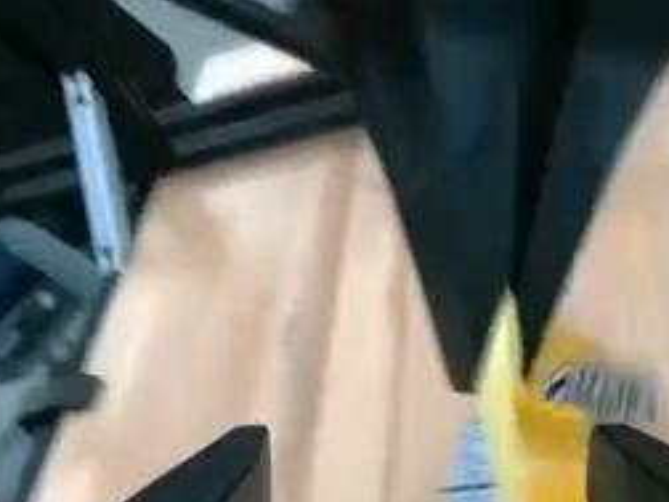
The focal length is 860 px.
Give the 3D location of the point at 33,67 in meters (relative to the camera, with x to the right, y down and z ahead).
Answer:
(-0.413, -0.249, 1.200)

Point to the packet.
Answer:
(534, 466)

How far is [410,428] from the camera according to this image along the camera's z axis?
44.3 centimetres

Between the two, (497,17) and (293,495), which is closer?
(497,17)

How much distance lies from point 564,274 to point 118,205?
58.1 centimetres

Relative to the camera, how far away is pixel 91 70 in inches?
26.37

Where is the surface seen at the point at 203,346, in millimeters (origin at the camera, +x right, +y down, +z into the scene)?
(-85, 63, 555)

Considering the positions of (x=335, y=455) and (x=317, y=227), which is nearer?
(x=335, y=455)

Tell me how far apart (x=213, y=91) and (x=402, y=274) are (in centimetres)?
32.1

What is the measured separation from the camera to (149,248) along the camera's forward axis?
664 millimetres

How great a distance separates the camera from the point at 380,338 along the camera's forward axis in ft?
1.641

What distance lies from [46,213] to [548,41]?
2.295 feet

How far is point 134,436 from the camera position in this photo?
0.518 metres

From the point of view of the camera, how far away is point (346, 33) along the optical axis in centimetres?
15.4

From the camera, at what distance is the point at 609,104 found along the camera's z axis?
5.29 inches

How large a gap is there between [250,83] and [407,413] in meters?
0.392

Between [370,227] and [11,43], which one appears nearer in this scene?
[370,227]

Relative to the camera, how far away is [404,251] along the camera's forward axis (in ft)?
1.799
